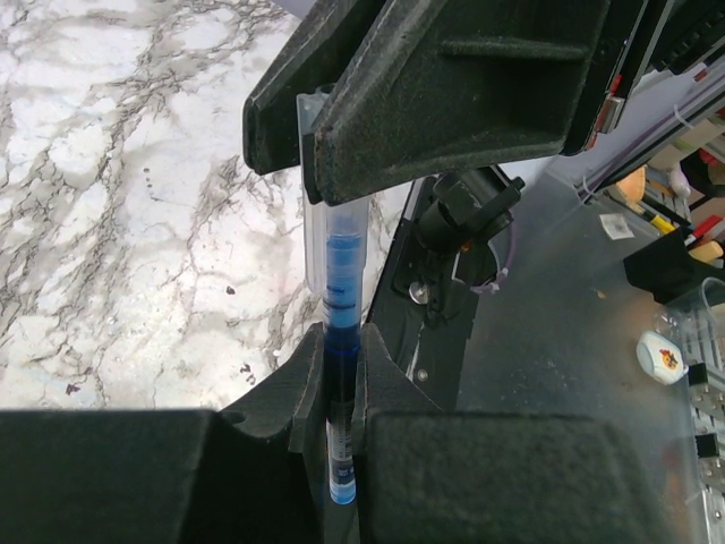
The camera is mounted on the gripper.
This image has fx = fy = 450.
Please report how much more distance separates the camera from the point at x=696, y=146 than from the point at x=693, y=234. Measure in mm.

230 millimetres

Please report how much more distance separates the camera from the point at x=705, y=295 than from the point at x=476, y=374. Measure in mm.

147 millimetres

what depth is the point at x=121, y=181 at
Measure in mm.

438 millimetres

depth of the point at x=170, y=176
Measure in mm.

463 millimetres

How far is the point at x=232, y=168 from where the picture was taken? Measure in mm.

499 millimetres

